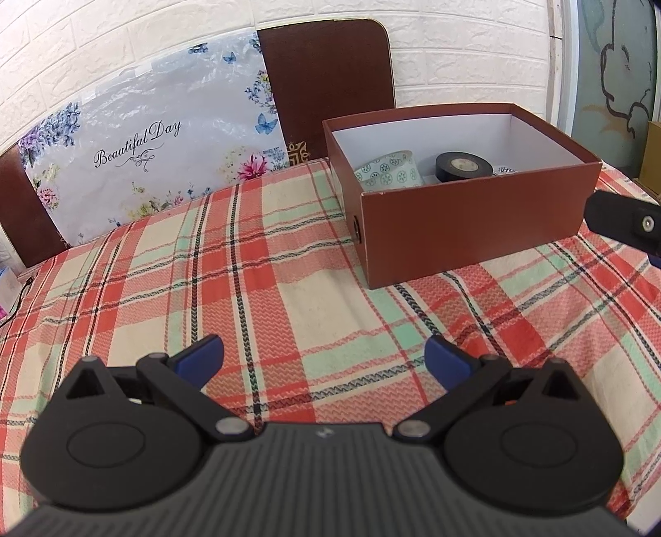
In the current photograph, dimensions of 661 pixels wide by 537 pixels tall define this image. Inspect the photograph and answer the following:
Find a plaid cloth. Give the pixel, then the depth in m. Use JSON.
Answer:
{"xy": [288, 264], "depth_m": 0.320}

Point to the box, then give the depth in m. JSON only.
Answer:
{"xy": [467, 231], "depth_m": 0.247}

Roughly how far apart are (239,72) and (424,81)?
338 mm

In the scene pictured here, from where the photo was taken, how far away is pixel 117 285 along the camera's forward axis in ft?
1.114

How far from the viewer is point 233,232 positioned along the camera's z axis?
37.8 centimetres

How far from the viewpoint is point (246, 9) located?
34.1cm

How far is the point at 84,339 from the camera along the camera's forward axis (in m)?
0.281

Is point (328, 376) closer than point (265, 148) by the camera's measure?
Yes

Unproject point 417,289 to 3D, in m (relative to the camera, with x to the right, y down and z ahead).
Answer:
(0.087, 0.021, 0.271)

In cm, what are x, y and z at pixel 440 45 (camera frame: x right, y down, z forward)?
(22.2, -41.6, 43.9)

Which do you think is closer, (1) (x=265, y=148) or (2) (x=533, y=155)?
(2) (x=533, y=155)

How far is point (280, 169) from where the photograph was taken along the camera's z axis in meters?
0.499

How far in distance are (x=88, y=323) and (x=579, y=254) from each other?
594 mm

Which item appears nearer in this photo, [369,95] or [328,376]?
[328,376]

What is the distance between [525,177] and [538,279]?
0.346 feet

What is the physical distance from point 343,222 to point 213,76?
0.998 ft

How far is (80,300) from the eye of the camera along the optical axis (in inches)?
12.96

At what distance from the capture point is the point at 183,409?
6.3 centimetres

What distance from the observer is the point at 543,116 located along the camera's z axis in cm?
57.8
